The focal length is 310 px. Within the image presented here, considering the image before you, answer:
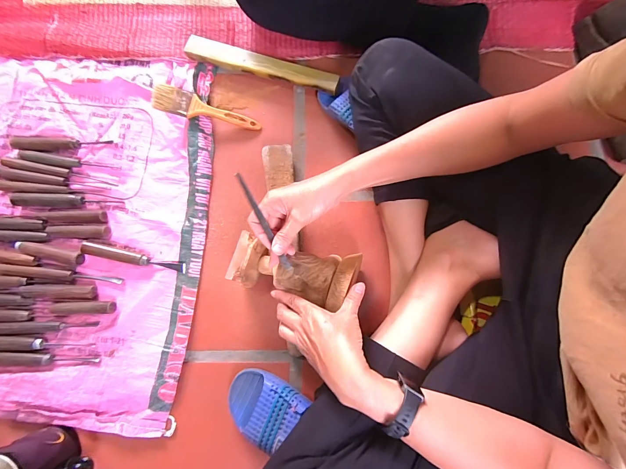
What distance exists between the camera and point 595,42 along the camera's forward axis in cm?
54.8

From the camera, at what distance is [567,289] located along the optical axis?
11.97 inches

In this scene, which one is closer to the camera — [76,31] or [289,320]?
[289,320]

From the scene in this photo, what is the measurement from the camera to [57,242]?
51.4 centimetres

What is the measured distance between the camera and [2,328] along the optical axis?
1.589ft

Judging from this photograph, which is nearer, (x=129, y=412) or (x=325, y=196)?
(x=325, y=196)

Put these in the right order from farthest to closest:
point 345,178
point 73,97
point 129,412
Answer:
point 73,97 > point 129,412 > point 345,178

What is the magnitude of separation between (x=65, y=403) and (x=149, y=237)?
269 millimetres

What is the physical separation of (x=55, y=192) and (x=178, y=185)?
205 mm

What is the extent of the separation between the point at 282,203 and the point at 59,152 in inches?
17.42

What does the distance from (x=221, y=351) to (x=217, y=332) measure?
3.0cm

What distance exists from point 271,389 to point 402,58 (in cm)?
49.9

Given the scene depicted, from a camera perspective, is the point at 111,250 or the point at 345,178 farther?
the point at 111,250

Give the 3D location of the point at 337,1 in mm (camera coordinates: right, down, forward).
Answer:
(39, -367, 489)

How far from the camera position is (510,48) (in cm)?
57.8

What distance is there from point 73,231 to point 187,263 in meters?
0.201

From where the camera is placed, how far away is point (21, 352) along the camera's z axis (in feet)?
1.568

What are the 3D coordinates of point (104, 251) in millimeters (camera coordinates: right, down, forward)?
(-333, 28, 496)

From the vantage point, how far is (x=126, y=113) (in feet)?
1.828

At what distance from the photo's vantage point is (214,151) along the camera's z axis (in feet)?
1.793

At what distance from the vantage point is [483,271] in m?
0.406

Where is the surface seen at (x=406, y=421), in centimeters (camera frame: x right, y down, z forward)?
(9.0, 17.9, 29.8)

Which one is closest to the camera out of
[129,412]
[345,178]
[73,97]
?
[345,178]
